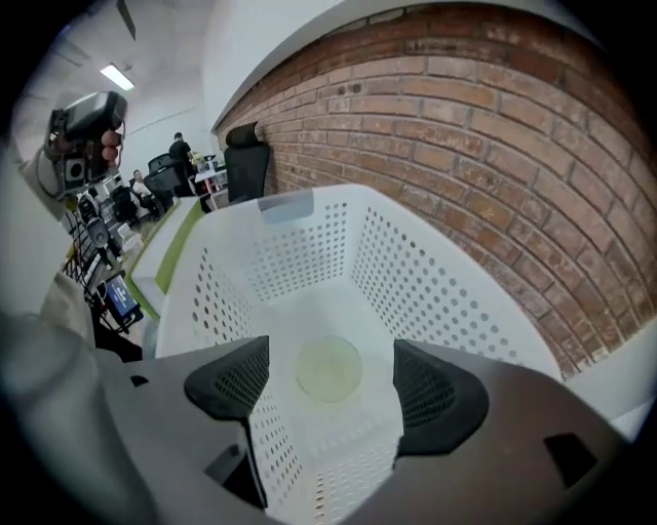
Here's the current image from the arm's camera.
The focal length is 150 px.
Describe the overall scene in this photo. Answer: A gripper with two dark-tipped fingers is held over a white perforated plastic basket with a pale round item inside. A red brick wall rises on the right. On the left, people, black office chairs and equipment can be seen in a cluttered room with white walls.
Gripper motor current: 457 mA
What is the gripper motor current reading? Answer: The gripper motor current is 457 mA.
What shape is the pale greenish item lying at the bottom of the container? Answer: It is round, like a flat disc.
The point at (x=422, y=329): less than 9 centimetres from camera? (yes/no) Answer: No.
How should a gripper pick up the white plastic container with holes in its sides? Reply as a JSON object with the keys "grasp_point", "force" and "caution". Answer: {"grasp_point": "the upper rim of one side wall", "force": "gentle to moderate", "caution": "keep it level so the contents do not slide, and avoid bending the thin perforated walls"}
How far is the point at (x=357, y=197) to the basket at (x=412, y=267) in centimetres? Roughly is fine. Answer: 14 centimetres
